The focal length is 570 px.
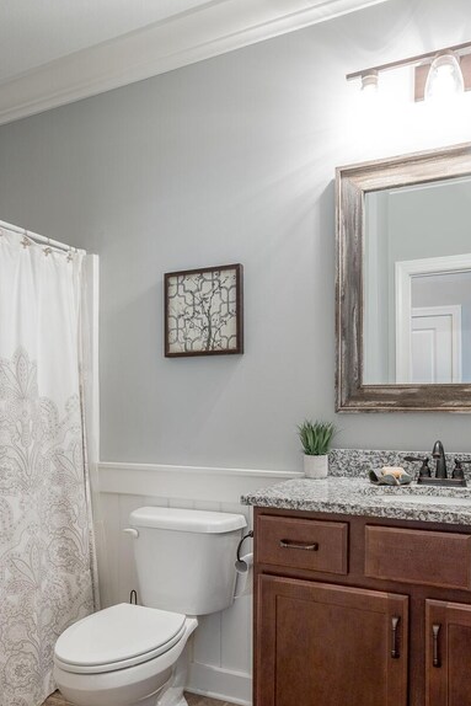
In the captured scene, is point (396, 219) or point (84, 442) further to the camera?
point (84, 442)

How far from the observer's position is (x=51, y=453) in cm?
239

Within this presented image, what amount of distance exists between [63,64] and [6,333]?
1337 millimetres

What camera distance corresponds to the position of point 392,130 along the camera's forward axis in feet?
6.89

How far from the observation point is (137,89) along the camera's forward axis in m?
2.69

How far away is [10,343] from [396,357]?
1479 mm

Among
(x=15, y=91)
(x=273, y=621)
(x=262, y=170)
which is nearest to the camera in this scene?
(x=273, y=621)

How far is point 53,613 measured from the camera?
90.7 inches

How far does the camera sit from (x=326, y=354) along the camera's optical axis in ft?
7.05

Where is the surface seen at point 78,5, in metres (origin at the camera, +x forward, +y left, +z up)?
(2.41, 0.61, 1.35)

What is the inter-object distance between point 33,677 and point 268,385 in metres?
1.49

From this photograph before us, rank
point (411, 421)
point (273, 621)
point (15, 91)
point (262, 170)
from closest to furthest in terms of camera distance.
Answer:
point (273, 621), point (411, 421), point (262, 170), point (15, 91)

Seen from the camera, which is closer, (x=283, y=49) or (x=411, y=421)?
(x=411, y=421)

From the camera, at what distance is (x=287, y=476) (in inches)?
84.8

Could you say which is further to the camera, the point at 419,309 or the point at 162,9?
the point at 162,9

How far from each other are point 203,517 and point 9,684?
0.97 metres

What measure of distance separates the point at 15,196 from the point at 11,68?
0.56 metres

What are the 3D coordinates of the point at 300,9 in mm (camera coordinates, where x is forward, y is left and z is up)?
(2278, -246, 1269)

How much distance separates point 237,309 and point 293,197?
0.47m

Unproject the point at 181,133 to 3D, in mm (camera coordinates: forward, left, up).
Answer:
(2552, 228, 921)

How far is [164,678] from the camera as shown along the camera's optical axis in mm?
1781

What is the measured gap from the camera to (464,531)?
1416 mm

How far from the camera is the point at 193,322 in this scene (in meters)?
2.42
